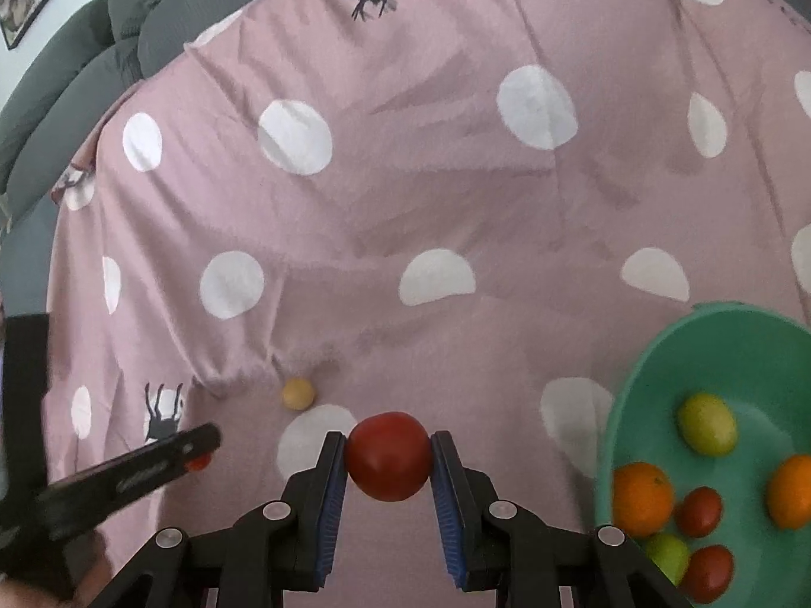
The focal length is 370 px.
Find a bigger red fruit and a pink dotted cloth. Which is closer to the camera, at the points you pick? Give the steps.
Bigger red fruit: pixel (388, 456), depth ≈ 10.6 cm
Pink dotted cloth: pixel (448, 207), depth ≈ 28.9 cm
Depths: 10.6 < 28.9
Answer: bigger red fruit
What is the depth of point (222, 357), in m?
0.311
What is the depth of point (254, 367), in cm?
30.2
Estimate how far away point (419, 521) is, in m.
0.201
